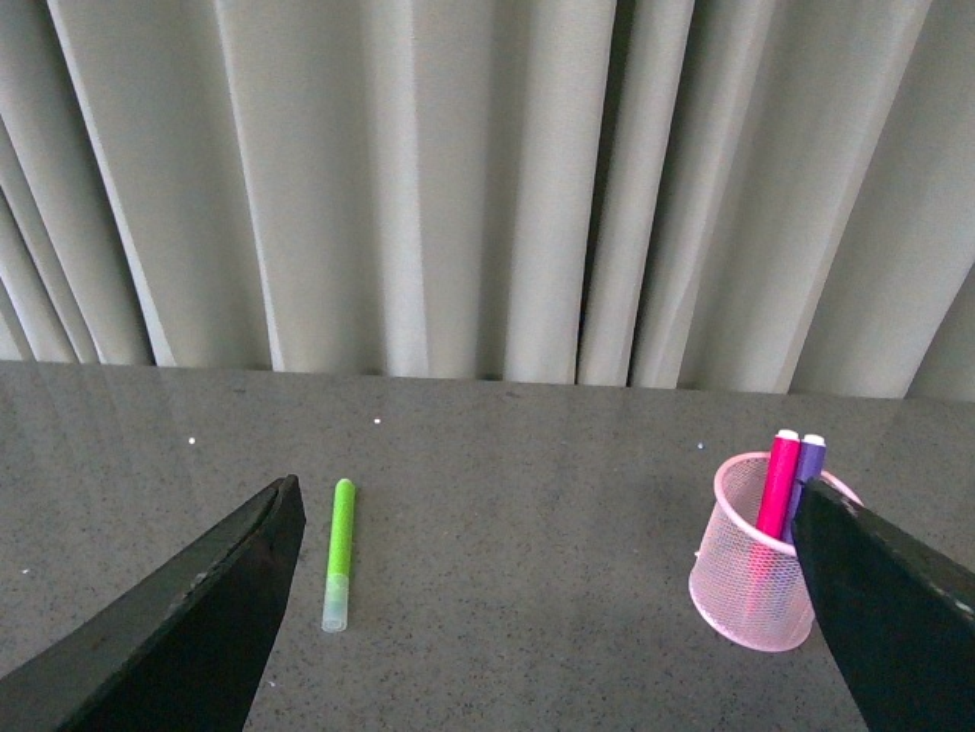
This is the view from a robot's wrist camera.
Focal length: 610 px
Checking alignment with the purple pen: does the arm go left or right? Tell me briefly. In the photo, the purple pen is found to the right of the gripper.
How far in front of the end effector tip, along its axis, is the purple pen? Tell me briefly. Looking down the gripper's axis, the fingertips are behind the purple pen by 0.216 meters.
